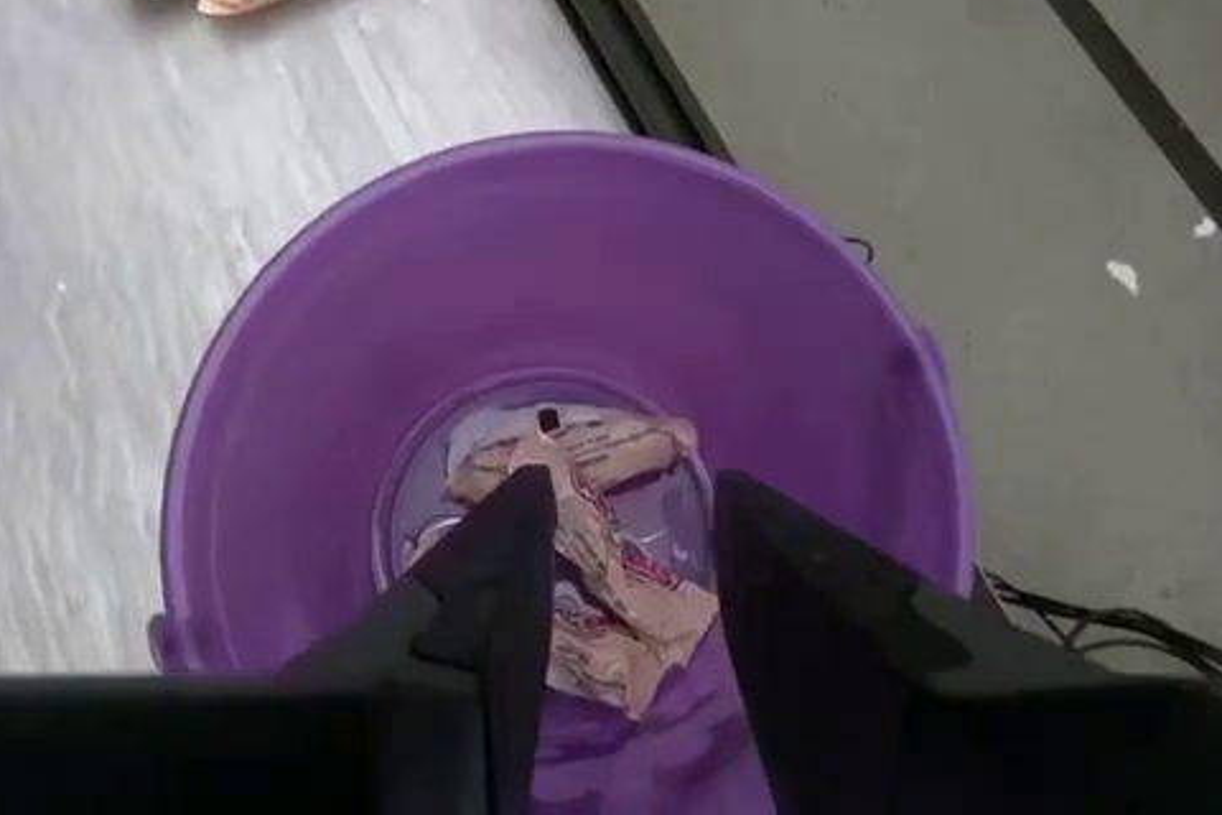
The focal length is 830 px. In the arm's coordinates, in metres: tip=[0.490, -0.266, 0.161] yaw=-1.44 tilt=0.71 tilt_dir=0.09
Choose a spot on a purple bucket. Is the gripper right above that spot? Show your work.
Purple bucket: at (574, 255)
Spot straight below the gripper: (582, 590)
Gap right in the image ~ -0.005 m
Gap up in the image ~ 0.076 m
Image right, in the arm's axes = (cos(yaw), sin(yaw)) = (cos(-1.44), sin(-1.44)) = (0.130, -0.991)
Image up, in the arm's axes = (-sin(yaw), cos(yaw)) = (0.991, 0.130)
Move = gap right * image right + gap up * image up = -0.005 * (0.130, -0.991) + 0.076 * (0.991, 0.130) = (0.075, 0.015) m
New position = tip + move = (0.490, -0.266) + (0.075, 0.015) = (0.565, -0.251) m
Length of the move = sqrt(0.075**2 + 0.015**2) = 0.076 m
Lined up (within 0.02 m)? 0.076 >= 0.02, so no
